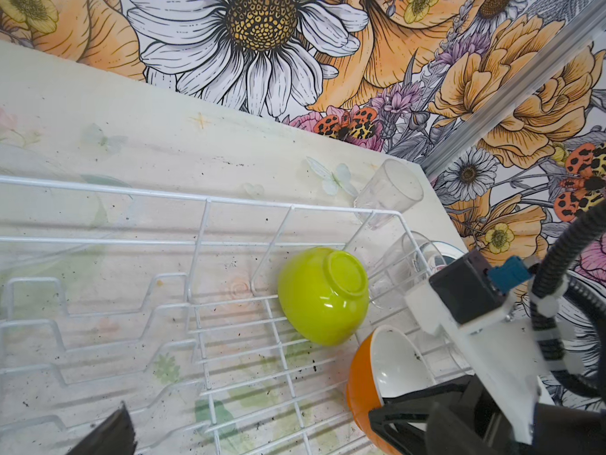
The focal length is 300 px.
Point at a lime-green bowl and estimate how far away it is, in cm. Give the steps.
Position in the image: (323, 287)
Endpoints: (278, 296), (368, 296)
Size in the image = 368 - 278 = 90 px
Actual size ≈ 9.6 cm
Distance from the camera = focal length * actual size / size in the image = 300 * 9.6 / 90 = 32.0 cm
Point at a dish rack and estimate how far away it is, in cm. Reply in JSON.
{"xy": [93, 315], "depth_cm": 24.5}
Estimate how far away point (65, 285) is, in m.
0.27
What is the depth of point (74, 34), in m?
0.39
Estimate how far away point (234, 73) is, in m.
0.49
